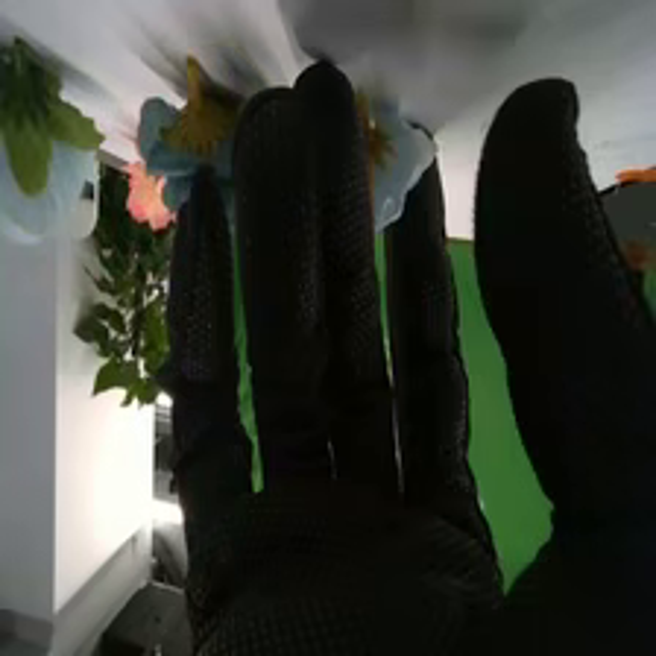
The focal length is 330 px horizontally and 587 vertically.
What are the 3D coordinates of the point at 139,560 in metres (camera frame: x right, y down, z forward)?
(-1.962, 1.353, 3.354)

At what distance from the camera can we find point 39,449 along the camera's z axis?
2.356 meters

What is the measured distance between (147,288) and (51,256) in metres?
0.604

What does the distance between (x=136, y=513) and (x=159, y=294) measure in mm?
1478

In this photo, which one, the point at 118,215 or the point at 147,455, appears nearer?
the point at 118,215

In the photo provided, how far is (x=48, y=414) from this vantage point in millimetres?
2340

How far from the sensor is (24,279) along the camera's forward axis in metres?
2.275

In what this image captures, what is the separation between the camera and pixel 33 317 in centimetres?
229.4

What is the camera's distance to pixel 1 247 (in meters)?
2.257

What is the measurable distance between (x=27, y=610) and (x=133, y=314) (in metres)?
1.420

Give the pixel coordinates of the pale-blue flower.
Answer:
[399, 165]

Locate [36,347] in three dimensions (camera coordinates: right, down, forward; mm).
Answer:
(-2072, 85, 2307)

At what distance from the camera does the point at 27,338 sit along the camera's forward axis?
230.2 cm

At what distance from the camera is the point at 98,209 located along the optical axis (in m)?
2.400

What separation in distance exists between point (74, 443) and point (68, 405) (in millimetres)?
194

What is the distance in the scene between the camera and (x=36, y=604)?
2436 mm

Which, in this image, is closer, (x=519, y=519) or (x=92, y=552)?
(x=519, y=519)

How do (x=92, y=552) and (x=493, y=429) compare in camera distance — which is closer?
(x=493, y=429)
